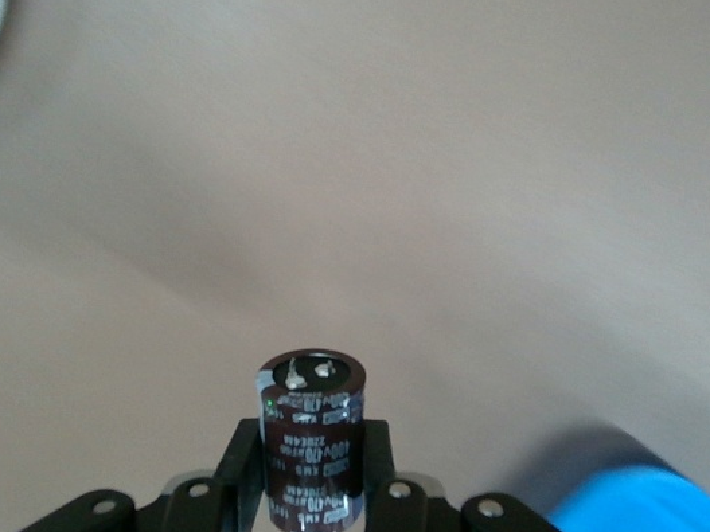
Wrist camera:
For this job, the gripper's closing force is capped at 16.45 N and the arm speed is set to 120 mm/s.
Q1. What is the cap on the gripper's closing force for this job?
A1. 16.45 N

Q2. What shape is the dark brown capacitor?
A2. A cylinder

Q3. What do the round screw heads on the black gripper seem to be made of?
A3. They seem to be made of metal.

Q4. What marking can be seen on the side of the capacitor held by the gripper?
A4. It has rows of pale printed lettering repeated down its side.

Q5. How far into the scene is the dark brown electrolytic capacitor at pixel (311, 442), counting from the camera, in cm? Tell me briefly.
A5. About 13.4 cm from the camera.

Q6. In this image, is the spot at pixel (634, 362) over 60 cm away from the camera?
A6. No

